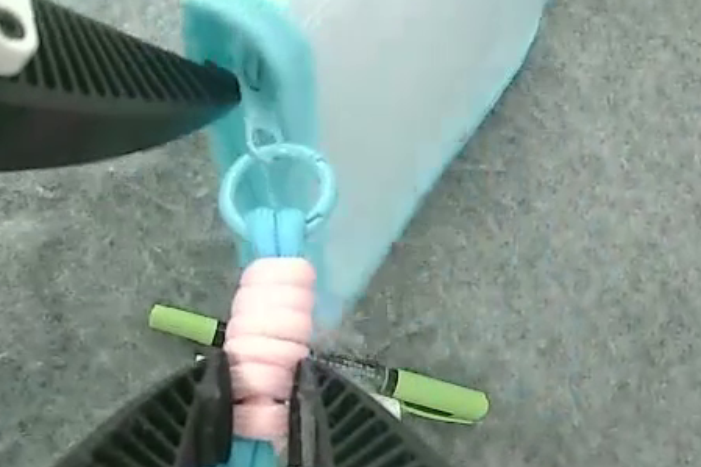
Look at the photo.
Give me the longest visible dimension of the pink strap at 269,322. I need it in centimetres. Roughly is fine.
I'd say 4 centimetres.

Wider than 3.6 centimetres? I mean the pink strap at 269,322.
no

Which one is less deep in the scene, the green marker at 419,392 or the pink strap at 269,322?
The pink strap is closer.

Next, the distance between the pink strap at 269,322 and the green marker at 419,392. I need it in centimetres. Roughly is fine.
approx 16 centimetres

